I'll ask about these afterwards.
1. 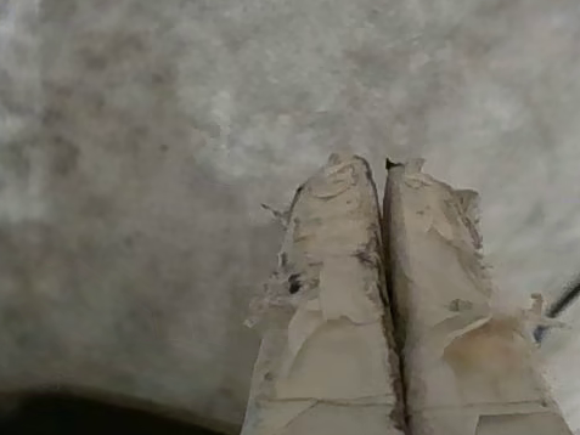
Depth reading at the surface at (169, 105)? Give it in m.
0.482 metres
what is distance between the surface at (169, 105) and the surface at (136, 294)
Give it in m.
0.143 metres
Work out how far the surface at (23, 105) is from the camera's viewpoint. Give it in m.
0.483 metres
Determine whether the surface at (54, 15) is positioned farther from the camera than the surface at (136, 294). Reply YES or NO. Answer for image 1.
NO
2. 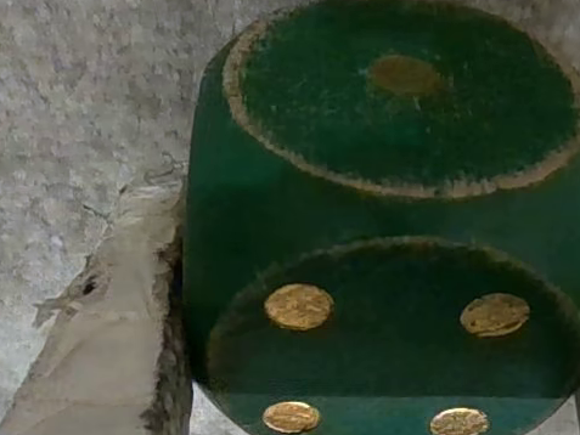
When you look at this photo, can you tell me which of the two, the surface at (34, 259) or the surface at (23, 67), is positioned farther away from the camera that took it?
the surface at (34, 259)
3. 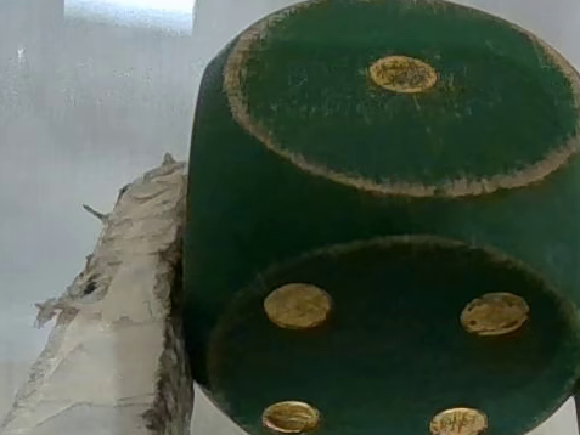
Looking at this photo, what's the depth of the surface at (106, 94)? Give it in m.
0.275 metres
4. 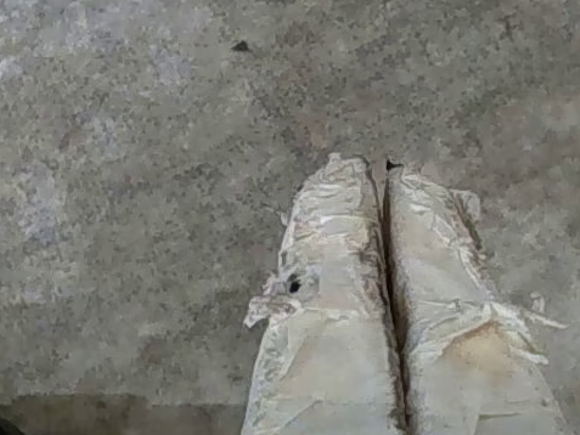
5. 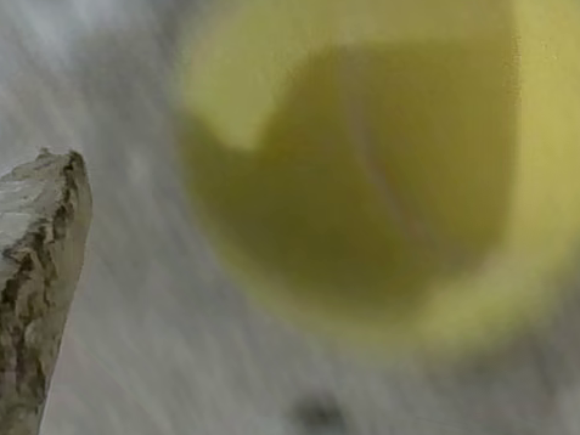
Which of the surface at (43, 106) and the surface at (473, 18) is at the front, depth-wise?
the surface at (473, 18)
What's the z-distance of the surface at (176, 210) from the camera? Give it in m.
0.175 metres
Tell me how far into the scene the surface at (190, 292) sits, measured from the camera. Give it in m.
0.185 metres
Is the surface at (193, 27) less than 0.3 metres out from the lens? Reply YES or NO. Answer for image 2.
YES
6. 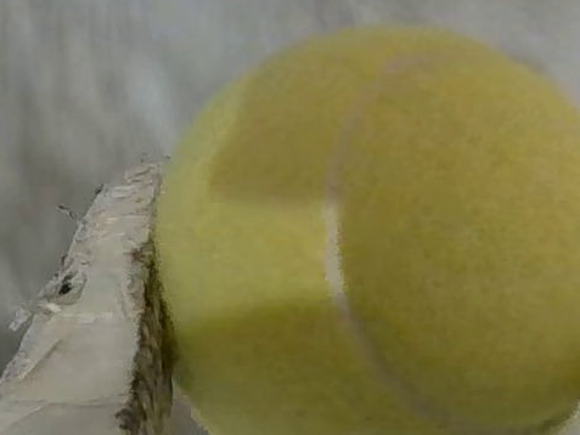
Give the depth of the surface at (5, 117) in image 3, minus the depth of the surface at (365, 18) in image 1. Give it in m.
-0.187 metres
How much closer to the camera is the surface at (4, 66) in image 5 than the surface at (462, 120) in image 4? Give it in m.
0.475 metres
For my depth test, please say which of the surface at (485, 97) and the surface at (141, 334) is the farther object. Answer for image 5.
the surface at (141, 334)
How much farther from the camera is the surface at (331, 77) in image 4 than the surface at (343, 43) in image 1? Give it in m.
0.195 metres
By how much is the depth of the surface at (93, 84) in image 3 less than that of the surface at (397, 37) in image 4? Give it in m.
0.385 metres
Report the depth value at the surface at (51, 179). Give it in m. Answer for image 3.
0.279 metres
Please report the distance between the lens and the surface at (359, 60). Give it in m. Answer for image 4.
0.657 metres
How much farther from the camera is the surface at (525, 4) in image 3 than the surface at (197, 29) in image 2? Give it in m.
0.185 metres
